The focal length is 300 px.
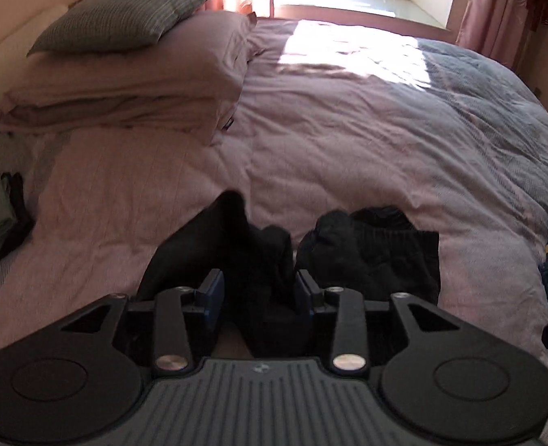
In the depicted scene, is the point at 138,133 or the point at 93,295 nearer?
the point at 93,295

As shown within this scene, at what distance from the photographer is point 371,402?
0.168 feet

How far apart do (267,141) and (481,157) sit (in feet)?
1.704

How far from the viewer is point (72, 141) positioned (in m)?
0.583

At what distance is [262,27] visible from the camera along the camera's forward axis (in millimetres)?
944

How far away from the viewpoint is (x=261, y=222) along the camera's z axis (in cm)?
50.6

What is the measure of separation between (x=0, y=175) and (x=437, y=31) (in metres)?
2.156

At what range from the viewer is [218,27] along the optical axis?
0.608 m

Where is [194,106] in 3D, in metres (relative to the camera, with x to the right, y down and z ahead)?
(-0.165, -0.243, 0.592)

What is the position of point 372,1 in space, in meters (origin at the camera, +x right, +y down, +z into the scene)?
(0.696, -1.479, 1.594)

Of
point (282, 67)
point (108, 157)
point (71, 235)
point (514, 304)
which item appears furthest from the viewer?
point (282, 67)

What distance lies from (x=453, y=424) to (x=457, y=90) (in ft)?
3.379

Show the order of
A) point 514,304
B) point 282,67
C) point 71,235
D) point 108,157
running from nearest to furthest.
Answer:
point 514,304 → point 71,235 → point 108,157 → point 282,67

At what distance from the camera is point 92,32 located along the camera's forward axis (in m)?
0.490

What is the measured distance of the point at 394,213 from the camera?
0.504 metres

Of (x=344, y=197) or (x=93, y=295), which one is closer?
(x=93, y=295)

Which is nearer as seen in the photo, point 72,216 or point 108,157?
point 72,216

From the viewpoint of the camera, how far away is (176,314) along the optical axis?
3.29 inches

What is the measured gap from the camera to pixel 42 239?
1.504 feet

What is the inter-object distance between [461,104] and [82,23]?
1030 mm

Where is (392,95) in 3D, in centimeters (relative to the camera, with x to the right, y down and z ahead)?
(32.2, -33.8, 73.0)

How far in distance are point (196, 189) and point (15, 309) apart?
0.401 meters

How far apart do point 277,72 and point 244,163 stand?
1.206 ft
